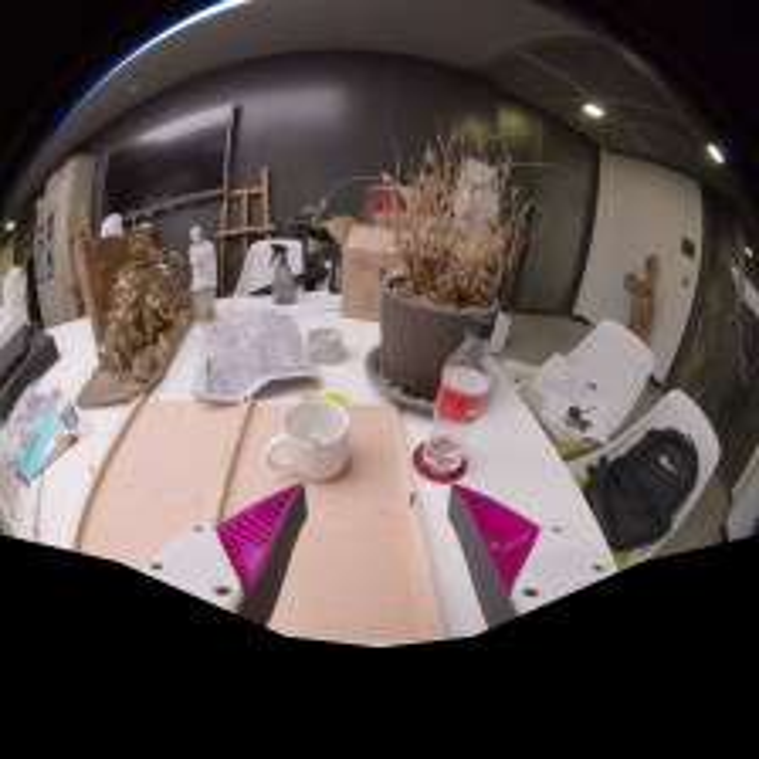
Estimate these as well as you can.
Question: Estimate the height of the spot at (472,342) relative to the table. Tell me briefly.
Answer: Measured up from the table, the spot at (472,342) is at 22.1 centimetres.

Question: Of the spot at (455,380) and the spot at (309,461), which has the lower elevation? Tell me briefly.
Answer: The one that's lower is the spot at (309,461).

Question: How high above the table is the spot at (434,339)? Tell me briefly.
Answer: Measured up from the table, the spot at (434,339) is at 15.0 centimetres.

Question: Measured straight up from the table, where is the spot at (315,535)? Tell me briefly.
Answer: Relative to the table, the height of the spot at (315,535) is 0.0 centimetres.

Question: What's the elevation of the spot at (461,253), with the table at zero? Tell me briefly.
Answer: Relative to the table, the height of the spot at (461,253) is 27.9 centimetres.

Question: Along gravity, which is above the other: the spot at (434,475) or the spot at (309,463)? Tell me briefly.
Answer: The one that's higher is the spot at (309,463).

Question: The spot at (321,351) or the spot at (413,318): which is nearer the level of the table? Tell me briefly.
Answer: Of the spot at (321,351) and the spot at (413,318), the spot at (321,351) is lower.

